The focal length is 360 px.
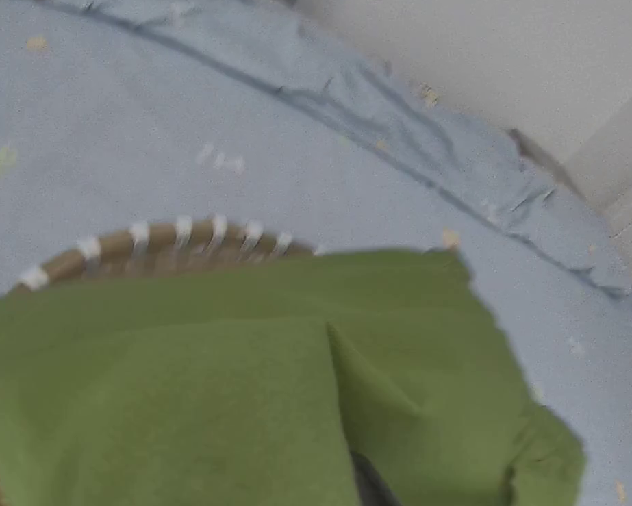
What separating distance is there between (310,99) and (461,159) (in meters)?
0.285

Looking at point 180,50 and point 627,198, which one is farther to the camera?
point 627,198

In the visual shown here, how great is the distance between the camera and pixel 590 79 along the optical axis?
1.296 m

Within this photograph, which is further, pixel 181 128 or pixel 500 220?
pixel 500 220

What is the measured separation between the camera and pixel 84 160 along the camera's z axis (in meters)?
0.275

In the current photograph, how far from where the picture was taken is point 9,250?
0.198m

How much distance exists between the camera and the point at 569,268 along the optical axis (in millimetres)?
697

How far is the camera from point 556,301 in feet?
1.844

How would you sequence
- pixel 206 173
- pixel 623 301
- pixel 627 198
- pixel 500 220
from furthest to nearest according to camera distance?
pixel 627 198, pixel 623 301, pixel 500 220, pixel 206 173

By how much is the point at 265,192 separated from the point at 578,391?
0.518 metres

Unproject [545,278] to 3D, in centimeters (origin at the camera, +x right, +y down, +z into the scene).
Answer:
(43.5, 4.5, 60.0)

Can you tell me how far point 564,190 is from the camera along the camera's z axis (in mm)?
862

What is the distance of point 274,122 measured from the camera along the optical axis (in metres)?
0.454

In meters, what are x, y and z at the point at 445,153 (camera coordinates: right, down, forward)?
(0.223, -0.173, 0.585)

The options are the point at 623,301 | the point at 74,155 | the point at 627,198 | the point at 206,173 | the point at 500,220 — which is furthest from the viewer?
the point at 627,198

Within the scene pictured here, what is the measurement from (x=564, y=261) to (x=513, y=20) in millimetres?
1135

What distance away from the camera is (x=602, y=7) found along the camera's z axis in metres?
1.068

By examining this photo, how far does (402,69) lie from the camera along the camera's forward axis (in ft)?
4.601

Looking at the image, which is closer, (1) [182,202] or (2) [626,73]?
(1) [182,202]

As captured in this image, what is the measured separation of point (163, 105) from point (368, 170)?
0.279 metres

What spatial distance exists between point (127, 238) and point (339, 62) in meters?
0.526

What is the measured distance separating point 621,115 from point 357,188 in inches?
70.45

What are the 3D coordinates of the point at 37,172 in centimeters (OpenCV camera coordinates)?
(-22.8, -6.8, 24.4)
